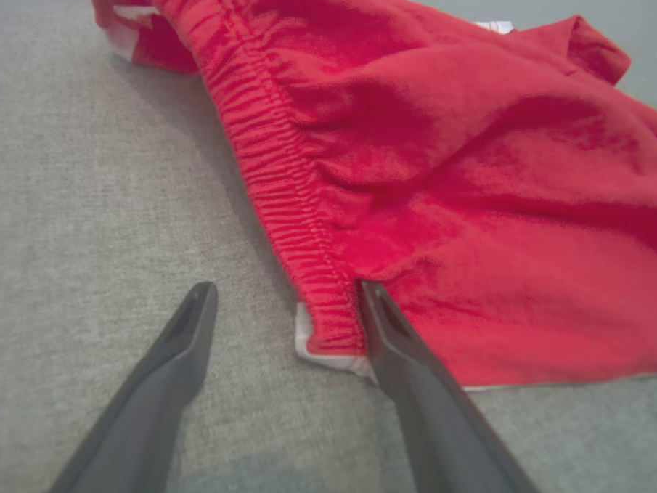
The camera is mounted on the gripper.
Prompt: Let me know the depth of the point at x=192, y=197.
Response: 0.107 metres

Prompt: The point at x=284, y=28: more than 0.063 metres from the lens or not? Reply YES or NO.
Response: YES

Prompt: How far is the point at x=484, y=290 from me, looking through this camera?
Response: 0.104 metres

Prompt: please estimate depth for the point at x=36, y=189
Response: 0.095 metres

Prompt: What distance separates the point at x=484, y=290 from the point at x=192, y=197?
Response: 0.089 metres

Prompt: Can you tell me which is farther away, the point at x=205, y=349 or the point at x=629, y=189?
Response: the point at x=629, y=189

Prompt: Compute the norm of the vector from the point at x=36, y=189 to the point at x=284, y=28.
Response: 0.087 metres

